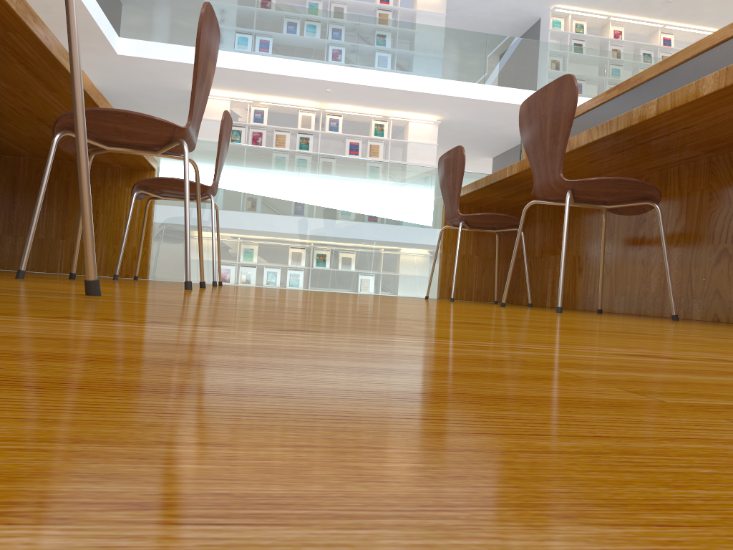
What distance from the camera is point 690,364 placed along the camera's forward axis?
353 mm

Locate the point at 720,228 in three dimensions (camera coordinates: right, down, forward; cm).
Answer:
(117, -15, 210)

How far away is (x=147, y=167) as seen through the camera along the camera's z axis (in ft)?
10.3

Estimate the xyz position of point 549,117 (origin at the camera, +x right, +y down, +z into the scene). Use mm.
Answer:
(550, -473, 1910)

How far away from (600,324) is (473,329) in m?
0.51

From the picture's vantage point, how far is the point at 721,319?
207cm

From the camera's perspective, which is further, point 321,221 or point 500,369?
point 321,221

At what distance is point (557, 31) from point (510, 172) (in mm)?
8628

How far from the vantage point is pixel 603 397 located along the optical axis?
206 millimetres

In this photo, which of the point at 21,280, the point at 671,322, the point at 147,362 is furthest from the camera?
the point at 671,322

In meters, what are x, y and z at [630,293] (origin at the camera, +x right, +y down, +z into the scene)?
(1.07, 0.07, 2.57)

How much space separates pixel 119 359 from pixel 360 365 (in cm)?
9

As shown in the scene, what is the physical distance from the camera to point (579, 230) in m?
3.02

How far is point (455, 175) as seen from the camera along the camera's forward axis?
9.27 feet

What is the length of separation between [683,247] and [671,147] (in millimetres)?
407

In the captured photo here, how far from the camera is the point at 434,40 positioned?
879 cm

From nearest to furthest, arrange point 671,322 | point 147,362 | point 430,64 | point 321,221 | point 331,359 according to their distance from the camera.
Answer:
1. point 147,362
2. point 331,359
3. point 671,322
4. point 321,221
5. point 430,64

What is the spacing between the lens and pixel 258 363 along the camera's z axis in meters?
0.23

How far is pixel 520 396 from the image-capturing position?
0.20 m

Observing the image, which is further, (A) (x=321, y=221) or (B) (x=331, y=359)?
(A) (x=321, y=221)

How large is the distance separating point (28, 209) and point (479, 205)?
2.37 meters

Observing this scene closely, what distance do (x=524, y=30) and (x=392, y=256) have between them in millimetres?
9011

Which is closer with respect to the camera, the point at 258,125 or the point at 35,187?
the point at 35,187
